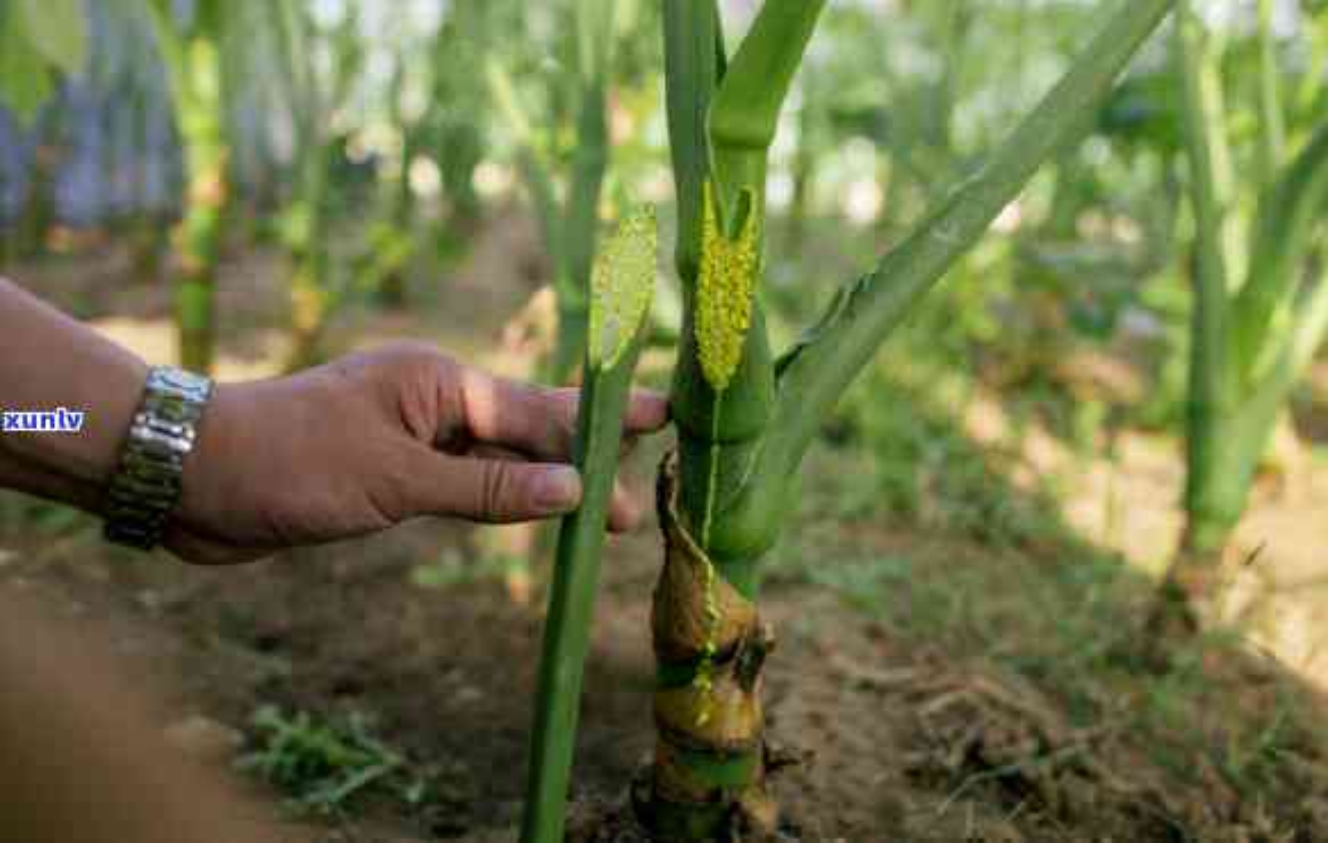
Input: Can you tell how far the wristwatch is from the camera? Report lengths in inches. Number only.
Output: 28.1
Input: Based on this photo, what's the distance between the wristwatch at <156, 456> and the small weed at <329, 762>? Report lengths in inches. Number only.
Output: 8.4
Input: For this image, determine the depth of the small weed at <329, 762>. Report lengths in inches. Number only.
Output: 34.2
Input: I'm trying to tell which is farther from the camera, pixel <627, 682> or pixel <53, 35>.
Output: pixel <627, 682>
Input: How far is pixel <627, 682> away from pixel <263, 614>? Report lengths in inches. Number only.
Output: 9.4
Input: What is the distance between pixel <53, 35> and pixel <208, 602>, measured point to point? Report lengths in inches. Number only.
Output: 16.5
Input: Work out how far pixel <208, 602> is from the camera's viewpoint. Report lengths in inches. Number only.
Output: 43.1
